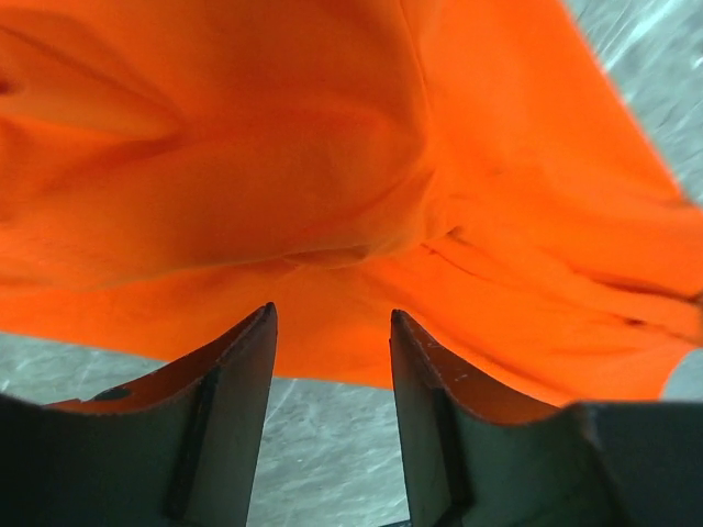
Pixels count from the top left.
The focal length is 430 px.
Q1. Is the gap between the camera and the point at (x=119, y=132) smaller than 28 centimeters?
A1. yes

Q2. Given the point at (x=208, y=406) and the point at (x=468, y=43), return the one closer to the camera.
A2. the point at (x=208, y=406)

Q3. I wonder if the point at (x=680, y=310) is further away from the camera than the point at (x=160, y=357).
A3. yes

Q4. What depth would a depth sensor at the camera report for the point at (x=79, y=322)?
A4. ~16.8 centimeters

